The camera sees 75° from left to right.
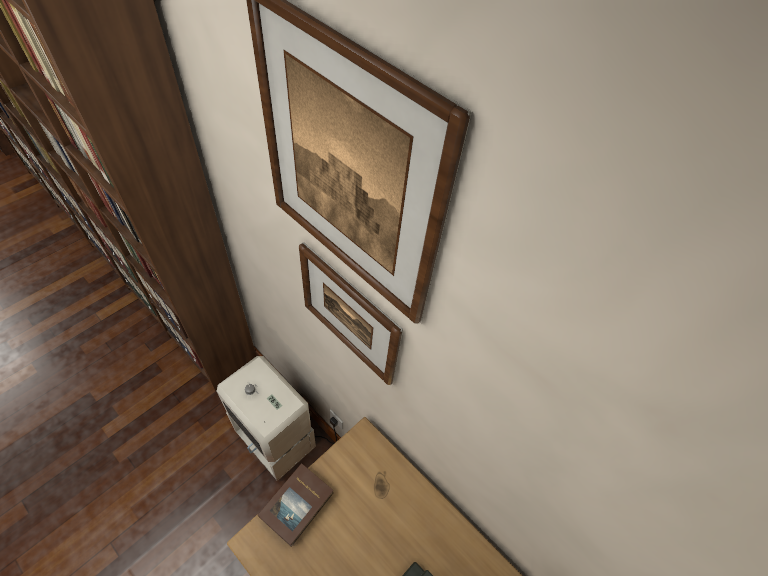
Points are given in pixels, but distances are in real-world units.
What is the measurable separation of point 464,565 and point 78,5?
1856mm

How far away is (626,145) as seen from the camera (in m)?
0.587

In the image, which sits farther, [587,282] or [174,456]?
[174,456]

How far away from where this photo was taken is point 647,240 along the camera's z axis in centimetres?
63.6

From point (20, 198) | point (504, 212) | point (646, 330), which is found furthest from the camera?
point (20, 198)

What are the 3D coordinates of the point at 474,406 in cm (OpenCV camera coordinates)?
(22.4, 29.3, 123.5)

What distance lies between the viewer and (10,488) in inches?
90.19

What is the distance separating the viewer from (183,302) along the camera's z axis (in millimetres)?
1992

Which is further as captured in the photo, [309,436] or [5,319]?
[5,319]

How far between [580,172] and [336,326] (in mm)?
1055

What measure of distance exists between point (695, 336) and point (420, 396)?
87.5 cm

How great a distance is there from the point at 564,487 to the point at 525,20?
3.202ft

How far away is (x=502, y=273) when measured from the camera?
877 mm

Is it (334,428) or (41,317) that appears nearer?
(334,428)

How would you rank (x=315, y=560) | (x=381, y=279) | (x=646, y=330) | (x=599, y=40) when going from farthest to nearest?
1. (x=315, y=560)
2. (x=381, y=279)
3. (x=646, y=330)
4. (x=599, y=40)

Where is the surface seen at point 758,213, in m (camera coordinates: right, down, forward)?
(0.393, -0.078, 0.525)

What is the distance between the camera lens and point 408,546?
1631 mm

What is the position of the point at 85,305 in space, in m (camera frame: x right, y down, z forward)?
(-1.718, 0.101, 2.879)

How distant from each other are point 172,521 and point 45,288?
5.299 feet

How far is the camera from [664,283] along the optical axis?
0.653 meters

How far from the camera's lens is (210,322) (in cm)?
220.6

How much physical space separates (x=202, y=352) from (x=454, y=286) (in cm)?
165.4

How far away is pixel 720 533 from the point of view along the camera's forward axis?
84.5cm
